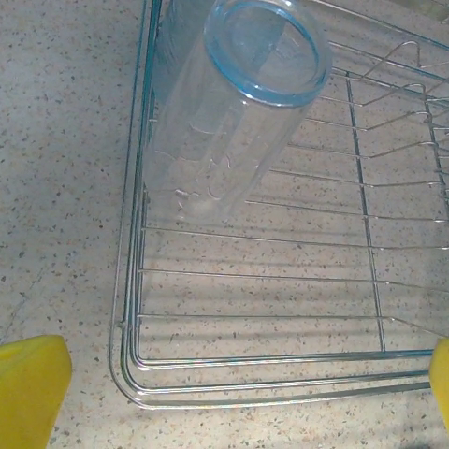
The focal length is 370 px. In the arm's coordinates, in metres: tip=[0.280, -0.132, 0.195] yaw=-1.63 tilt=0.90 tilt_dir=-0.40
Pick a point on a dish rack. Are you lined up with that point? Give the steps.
Dish rack: pixel (131, 309)
Going straight down, the gripper lands at: (146, 359)
Error right in the picture ≈ -0.014 m
Error up in the picture ≈ 0.033 m
Picture right, in the arm's axes = (cos(yaw), sin(yaw)) = (cos(-1.63), sin(-1.63)) = (-0.059, -0.998)
Picture up, in the arm's axes = (-sin(yaw), cos(yaw)) = (0.998, -0.059)
Move = error right × picture right + error up × picture up = -0.014 × (-0.059, -0.998) + 0.033 × (0.998, -0.059) = (0.034, 0.012) m
Target = tip + move = (0.280, -0.132) + (0.034, 0.012) = (0.314, -0.120) m
Distance to move = √(0.034² + 0.012²) = 0.036 m
Lined up (within 0.02 m)? 0.036 ≥ 0.02, so no
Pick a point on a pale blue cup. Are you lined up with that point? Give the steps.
Pale blue cup: pixel (243, 103)
Going straight down, the gripper lands at: (146, 359)
Error right in the picture ≈ 0.009 m
Error up in the picture ≈ 0.103 m
Picture right, in the arm's axes = (cos(yaw), sin(yaw)) = (cos(-1.63), sin(-1.63)) = (-0.059, -0.998)
Picture up, in the arm's axes = (-sin(yaw), cos(yaw)) = (0.998, -0.059)
Move = error right × picture right + error up × picture up = 0.009 × (-0.059, -0.998) + 0.103 × (0.998, -0.059) = (0.102, -0.015) m
Target = tip + move = (0.280, -0.132) + (0.102, -0.015) = (0.382, -0.147) m
Distance to move = √(0.102² + (-0.015)²) = 0.103 m
Lined up (within 0.02 m)? 0.103 ≥ 0.02, so no
